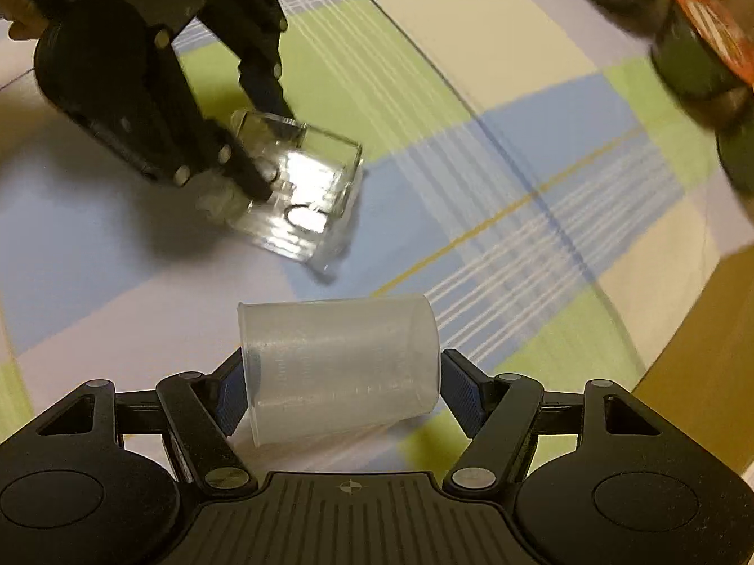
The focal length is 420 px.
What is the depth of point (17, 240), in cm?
18.8
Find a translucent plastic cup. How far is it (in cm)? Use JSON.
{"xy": [352, 363], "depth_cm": 13.8}
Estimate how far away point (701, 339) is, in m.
0.209
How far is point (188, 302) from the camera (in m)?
0.198
